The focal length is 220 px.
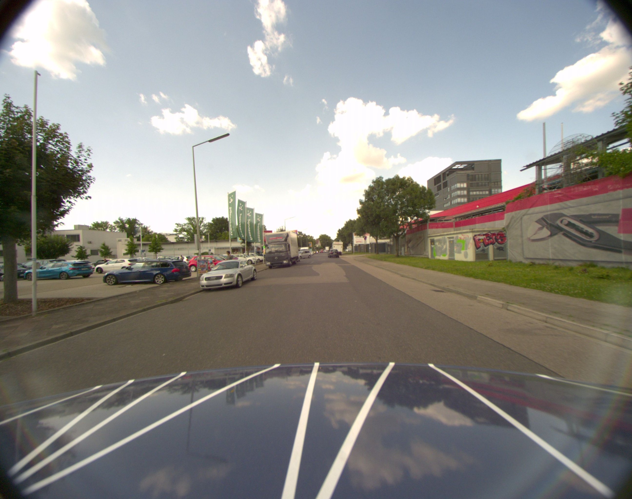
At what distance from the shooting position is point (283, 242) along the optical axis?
71.0 feet

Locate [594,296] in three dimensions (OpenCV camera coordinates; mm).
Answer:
(7803, 1259, 6253)

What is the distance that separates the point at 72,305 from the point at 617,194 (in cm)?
2235

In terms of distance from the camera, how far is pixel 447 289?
946cm

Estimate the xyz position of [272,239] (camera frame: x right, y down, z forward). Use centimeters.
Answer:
(-436, -118, 2188)

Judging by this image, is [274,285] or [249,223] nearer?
[274,285]

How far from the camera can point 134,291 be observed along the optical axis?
11454 mm

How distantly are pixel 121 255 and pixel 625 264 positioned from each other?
79.2m

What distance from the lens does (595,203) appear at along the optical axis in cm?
989

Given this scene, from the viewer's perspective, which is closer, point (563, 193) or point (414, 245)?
point (563, 193)

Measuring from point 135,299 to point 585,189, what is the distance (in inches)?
803

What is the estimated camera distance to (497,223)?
19660 millimetres

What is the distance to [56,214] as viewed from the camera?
329 inches

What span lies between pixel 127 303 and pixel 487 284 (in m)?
14.6

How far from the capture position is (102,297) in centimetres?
999

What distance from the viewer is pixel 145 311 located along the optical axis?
7255 mm

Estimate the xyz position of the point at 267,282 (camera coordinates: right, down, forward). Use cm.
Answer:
(-278, 170, 1231)

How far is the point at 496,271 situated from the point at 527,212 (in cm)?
408

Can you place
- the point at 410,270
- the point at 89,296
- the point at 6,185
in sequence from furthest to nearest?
the point at 410,270 → the point at 89,296 → the point at 6,185

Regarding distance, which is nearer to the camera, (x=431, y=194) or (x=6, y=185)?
(x=6, y=185)

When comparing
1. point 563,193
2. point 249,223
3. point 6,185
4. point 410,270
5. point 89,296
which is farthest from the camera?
point 249,223

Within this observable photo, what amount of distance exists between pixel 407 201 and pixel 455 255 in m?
7.52

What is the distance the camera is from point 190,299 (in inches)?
373
